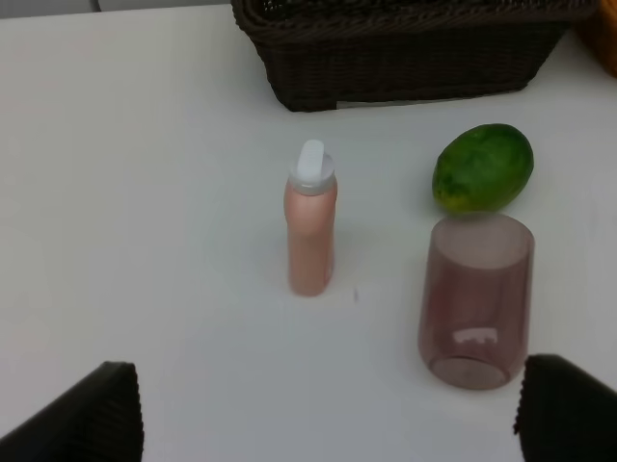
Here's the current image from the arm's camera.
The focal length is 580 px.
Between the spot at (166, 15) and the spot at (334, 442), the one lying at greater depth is the spot at (166, 15).
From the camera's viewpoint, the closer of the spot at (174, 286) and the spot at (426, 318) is the spot at (426, 318).
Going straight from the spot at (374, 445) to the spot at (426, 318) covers 80 millimeters.
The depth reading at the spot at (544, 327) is 391 millimeters.
